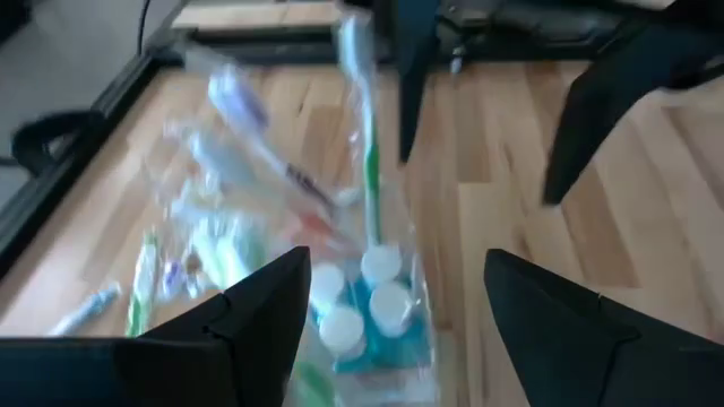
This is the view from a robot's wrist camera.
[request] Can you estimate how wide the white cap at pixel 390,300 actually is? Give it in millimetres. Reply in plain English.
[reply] For the white cap at pixel 390,300, the width is 22 mm.
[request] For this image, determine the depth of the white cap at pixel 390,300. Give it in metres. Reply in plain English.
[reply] In this image, the depth of the white cap at pixel 390,300 is roughly 0.189 m.
